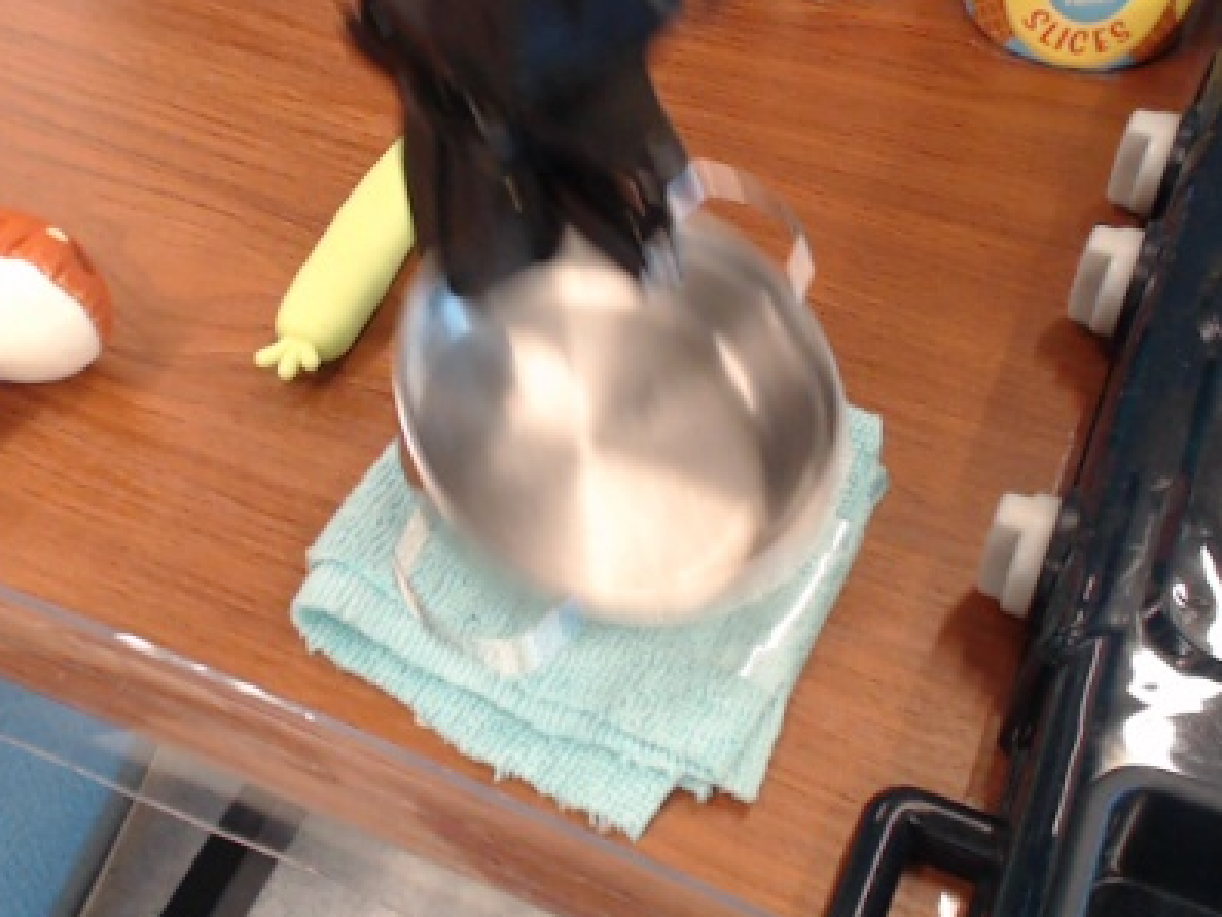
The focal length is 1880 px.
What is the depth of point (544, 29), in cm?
35.8
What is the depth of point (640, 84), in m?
0.369
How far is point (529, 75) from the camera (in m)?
0.363
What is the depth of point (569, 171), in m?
0.378
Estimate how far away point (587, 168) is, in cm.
37.8
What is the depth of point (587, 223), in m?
0.374
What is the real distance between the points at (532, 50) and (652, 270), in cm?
4.8
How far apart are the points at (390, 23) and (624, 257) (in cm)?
8.1
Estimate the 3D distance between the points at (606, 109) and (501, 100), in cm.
2.1
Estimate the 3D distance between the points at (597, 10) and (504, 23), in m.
0.022
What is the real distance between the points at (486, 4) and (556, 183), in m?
0.041
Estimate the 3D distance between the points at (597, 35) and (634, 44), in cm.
1.1
